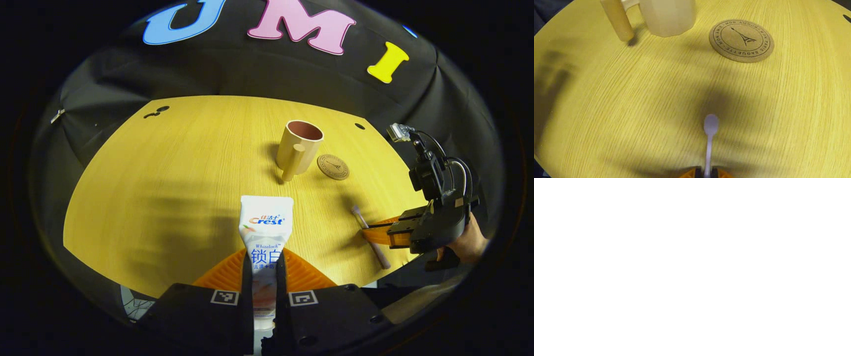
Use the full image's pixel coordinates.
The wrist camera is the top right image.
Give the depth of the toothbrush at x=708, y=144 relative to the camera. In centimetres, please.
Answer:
14 cm, roughly.
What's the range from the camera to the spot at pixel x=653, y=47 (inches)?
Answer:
Its depth is about 8 in.
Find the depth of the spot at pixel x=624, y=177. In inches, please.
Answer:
Around 5 in.
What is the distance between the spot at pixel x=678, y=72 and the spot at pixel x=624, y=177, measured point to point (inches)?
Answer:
My estimate is 6 in.
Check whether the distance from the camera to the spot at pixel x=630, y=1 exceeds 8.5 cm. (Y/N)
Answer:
Y.
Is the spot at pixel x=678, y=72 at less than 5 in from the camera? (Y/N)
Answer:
N.
